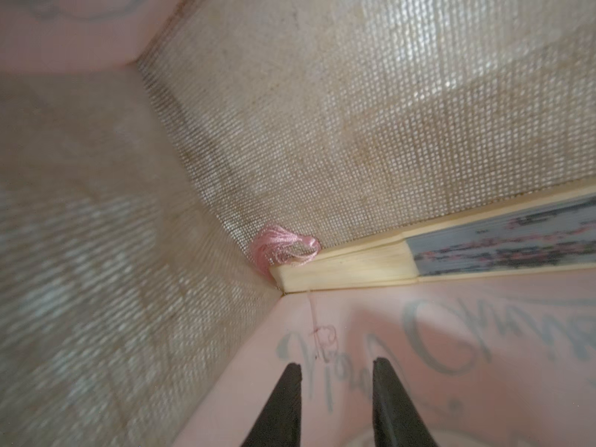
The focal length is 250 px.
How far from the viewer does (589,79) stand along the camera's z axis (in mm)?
77

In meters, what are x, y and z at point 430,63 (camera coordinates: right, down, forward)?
(0.047, -0.053, 0.088)

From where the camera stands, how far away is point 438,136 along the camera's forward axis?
0.318ft

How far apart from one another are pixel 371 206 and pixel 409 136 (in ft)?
0.112

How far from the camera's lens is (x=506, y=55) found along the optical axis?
0.081 meters

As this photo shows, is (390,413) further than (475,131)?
No

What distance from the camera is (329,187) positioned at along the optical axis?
0.399 feet

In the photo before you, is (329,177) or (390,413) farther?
(329,177)

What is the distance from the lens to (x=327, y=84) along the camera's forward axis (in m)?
0.100

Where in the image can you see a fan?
(352, 267)

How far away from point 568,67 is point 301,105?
90 mm

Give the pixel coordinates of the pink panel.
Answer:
[488, 368]

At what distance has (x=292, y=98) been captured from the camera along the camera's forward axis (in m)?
0.105

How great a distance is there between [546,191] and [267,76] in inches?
4.58

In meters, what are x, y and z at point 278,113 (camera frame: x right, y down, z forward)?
(-0.008, -0.044, 0.109)

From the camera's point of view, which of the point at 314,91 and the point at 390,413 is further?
the point at 314,91

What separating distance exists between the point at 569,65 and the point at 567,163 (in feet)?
0.103

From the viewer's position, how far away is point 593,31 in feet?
0.235

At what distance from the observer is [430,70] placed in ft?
0.292
